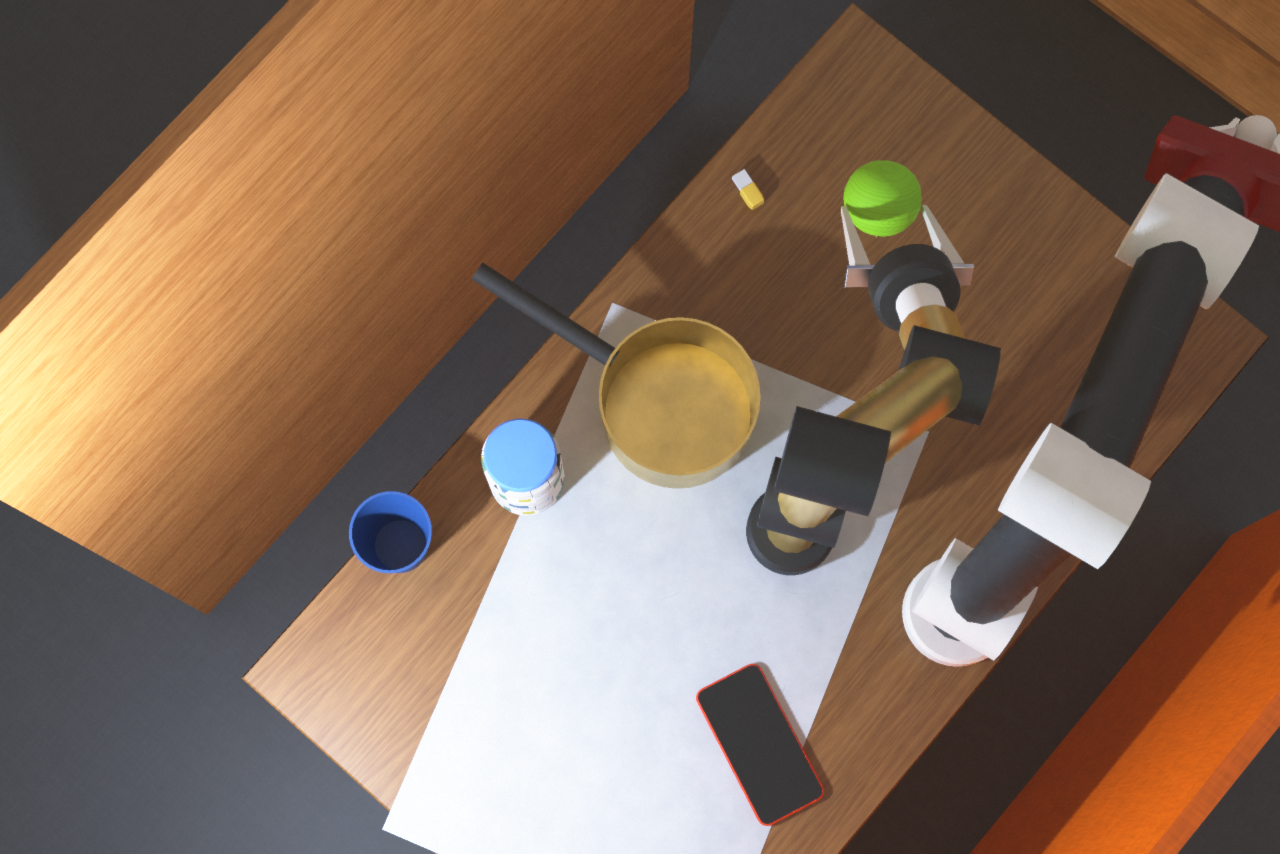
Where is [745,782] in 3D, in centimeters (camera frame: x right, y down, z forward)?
(11.1, 37.4, 220.0)

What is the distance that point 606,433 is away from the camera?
222.9cm

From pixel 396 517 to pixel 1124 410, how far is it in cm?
83.2

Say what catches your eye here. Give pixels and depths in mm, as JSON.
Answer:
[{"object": "pot", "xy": [661, 390], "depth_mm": 2288}, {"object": "phone", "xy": [759, 744], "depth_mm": 2208}]

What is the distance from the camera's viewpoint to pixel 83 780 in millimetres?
2898

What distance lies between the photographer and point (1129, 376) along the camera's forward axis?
178.8 cm

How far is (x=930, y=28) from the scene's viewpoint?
3.12m

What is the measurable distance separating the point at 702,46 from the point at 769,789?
4.337 feet

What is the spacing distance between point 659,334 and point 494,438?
9.33 inches

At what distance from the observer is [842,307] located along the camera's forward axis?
2.31 metres

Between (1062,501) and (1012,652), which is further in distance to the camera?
(1012,652)

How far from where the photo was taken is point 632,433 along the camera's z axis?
7.475 feet

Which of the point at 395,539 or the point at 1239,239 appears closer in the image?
the point at 1239,239

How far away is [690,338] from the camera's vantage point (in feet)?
7.47

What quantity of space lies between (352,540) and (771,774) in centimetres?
50.4

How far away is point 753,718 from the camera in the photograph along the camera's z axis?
2213mm

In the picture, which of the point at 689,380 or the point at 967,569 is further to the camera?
the point at 689,380

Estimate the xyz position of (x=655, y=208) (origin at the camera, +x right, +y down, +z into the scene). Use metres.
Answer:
(0.023, -0.321, 3.066)
